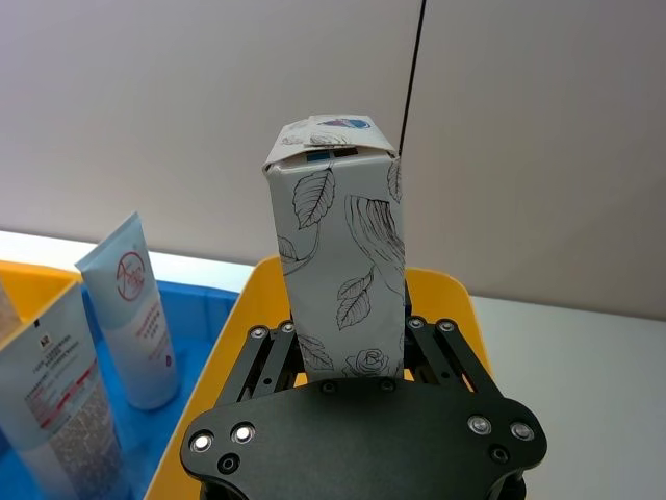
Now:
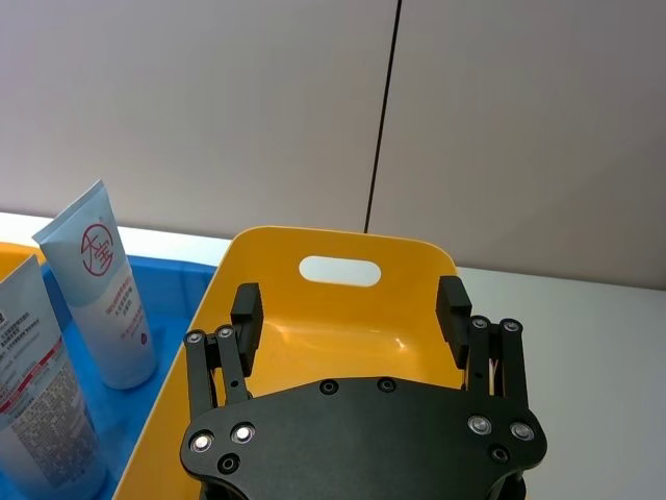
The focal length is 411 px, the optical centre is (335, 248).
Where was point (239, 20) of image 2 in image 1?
[266, 62]
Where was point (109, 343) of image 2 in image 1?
[137, 364]
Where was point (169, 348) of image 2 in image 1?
[191, 370]
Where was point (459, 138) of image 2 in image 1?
[474, 170]
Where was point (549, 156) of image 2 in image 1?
[564, 188]
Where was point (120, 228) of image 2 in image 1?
[150, 255]
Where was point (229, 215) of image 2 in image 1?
[251, 242]
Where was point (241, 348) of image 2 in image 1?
moved
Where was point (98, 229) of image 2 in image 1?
[132, 257]
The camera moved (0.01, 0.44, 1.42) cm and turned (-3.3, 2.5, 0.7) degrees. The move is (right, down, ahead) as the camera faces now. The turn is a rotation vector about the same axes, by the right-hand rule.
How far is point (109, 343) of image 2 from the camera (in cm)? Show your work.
In image 1: (137, 364)
Lens distortion: small
Without the rotation = (137, 364) rotated by (3.3, -2.5, -0.7) degrees = (119, 344)
Disparity in x = 119 - 109 = 10 px
Pixels from centre = 119 - 335 = -216 px
Depth = (focal length · move right - pixels from centre · move ahead) / disparity = (411 · 0.01 - (-216) · 1.42) / 10 = (4.11 - (-306.72)) / 10 = 310.83 / 10 = 31.1 cm
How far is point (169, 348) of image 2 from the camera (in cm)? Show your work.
In image 1: (191, 370)
Lens distortion: small
Without the rotation = (191, 370) rotated by (3.3, -2.5, -0.7) degrees = (174, 348)
Disparity in x = 174 - 169 = 5 px, too small to triangulate
Depth by eye ≈ 38.0 cm
